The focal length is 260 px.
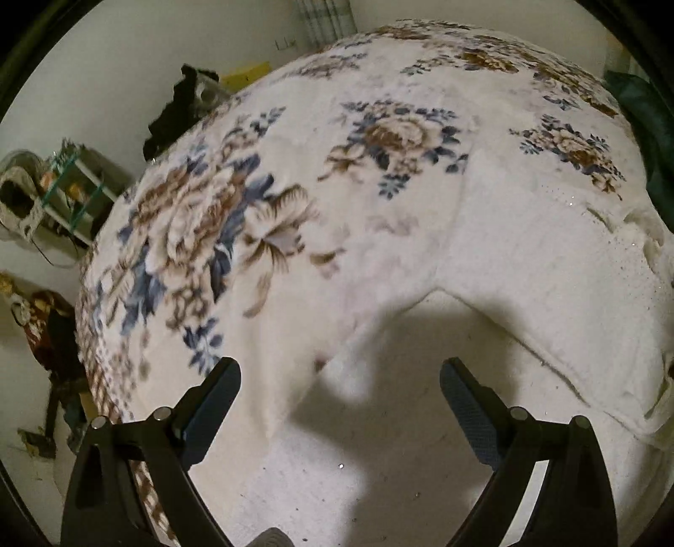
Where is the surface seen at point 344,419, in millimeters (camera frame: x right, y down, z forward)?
(4, 98, 170)

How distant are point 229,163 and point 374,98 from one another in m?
0.258

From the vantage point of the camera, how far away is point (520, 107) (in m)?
0.295

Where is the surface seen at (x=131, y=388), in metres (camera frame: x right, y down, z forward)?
(-0.250, 0.125, 0.217)

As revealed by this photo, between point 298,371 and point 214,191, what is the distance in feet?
0.900

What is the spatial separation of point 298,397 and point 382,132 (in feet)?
1.057

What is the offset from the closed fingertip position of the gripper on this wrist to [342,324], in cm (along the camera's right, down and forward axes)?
(0.3, -0.3, 7.2)

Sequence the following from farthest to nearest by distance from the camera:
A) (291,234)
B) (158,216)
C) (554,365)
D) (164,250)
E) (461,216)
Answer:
(158,216)
(164,250)
(291,234)
(461,216)
(554,365)

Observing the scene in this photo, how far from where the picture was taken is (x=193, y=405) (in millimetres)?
73

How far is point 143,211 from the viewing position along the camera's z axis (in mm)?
360

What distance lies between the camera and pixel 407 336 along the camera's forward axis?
7.37 inches

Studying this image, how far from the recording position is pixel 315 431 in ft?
0.556

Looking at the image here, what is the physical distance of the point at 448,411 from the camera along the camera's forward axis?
157 millimetres

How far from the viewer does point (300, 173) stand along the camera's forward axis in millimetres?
287

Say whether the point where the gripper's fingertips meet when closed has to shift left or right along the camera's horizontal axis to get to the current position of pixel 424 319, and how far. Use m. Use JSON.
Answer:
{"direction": "right", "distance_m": 0.066}

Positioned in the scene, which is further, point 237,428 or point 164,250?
point 164,250

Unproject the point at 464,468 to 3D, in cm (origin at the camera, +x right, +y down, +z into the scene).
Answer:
(9.1, 13.3, 13.6)

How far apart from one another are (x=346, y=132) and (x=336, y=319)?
0.845 ft

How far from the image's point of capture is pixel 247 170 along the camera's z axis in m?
0.317

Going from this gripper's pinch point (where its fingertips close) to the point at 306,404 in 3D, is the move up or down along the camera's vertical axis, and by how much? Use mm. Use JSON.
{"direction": "down", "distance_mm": 56}

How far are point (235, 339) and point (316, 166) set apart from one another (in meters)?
0.214

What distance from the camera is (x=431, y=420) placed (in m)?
0.157

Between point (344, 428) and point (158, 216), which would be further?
point (158, 216)

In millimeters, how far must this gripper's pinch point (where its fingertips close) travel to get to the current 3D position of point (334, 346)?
67

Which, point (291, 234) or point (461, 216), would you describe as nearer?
point (461, 216)

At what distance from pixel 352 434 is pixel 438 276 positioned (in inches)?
5.51

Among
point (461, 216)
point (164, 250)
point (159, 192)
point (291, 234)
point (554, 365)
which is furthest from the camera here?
point (159, 192)
